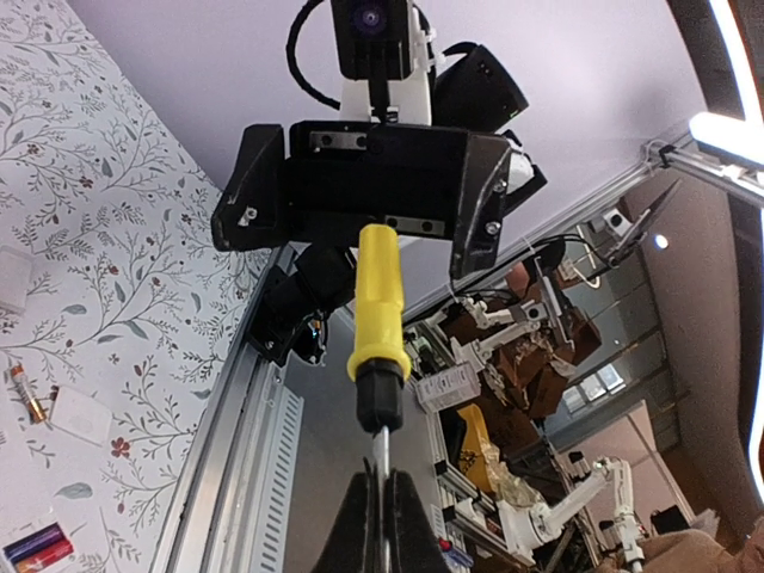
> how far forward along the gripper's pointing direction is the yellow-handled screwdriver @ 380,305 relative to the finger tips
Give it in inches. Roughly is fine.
About 2 inches.
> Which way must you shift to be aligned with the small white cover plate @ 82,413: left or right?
For the small white cover plate @ 82,413, it's left.
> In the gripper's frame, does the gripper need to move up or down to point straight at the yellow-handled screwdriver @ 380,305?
In the tool frame, pointing straight at the yellow-handled screwdriver @ 380,305 requires the gripper to move up.
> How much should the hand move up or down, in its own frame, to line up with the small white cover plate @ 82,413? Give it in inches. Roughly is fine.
The up/down offset of the small white cover plate @ 82,413 from the tool axis, in the tool frame, is 4 inches down.
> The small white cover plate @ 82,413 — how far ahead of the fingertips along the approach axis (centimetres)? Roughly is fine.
Roughly 11 centimetres ahead of the tips.
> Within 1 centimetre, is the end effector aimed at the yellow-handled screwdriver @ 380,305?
Nope
